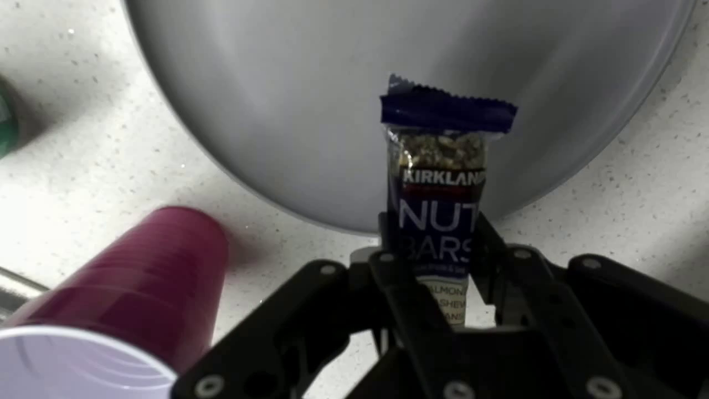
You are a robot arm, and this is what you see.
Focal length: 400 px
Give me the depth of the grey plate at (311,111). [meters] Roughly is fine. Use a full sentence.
From the lens, the grey plate at (311,111) is about 0.22m away.
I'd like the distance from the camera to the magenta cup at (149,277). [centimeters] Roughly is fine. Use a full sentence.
The magenta cup at (149,277) has a depth from the camera of 17cm.
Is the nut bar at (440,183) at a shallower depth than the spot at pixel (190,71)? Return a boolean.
True
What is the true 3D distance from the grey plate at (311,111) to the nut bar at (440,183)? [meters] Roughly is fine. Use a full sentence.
A string stretched from the grey plate at (311,111) to the nut bar at (440,183) would measure 0.10m.
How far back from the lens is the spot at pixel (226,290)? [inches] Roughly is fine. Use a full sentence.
The camera sees the spot at pixel (226,290) at a depth of 11in.
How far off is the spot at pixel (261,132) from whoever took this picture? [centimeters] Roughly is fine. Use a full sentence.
In this image, the depth of the spot at pixel (261,132) is roughly 22cm.
